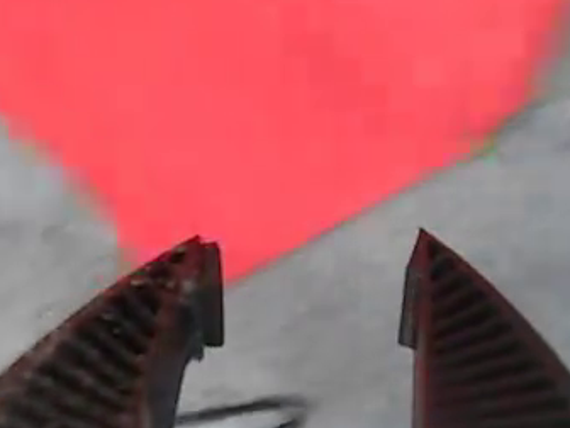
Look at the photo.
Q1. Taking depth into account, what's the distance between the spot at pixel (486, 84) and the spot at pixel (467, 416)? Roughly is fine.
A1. Estimated: 10 cm.

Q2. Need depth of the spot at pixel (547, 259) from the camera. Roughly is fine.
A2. Roughly 20 cm.

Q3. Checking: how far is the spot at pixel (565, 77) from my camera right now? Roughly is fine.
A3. The camera is 17 cm from the spot at pixel (565, 77).

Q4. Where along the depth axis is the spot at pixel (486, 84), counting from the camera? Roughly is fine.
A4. Somewhere near 17 cm.

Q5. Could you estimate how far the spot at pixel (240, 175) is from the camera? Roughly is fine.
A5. Somewhere near 20 cm.

